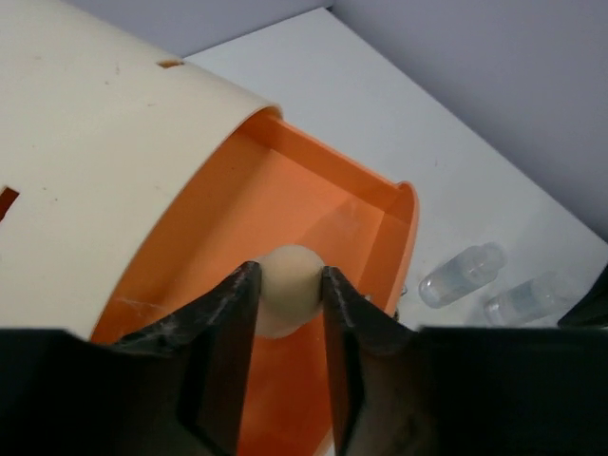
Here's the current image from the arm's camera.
which is deeper pixel x=569, y=80 or pixel x=288, y=298
Answer: pixel x=569, y=80
Which is the far one, pixel x=176, y=225 or pixel x=562, y=258?
Answer: pixel x=562, y=258
Between pixel x=522, y=373 and pixel x=28, y=237, which is at greater depth?
Answer: pixel x=28, y=237
Please give distance of pixel x=288, y=298 from pixel x=562, y=258. Use cm. Leave out the unit.
Answer: 54.9
How far off is pixel x=236, y=209 from whoever took this picture, in cm? Leave out the unit.
Answer: 24.2
Between pixel x=28, y=237 and pixel x=569, y=80, what's the distance, in cm? Leave out the unit.
Answer: 66.7
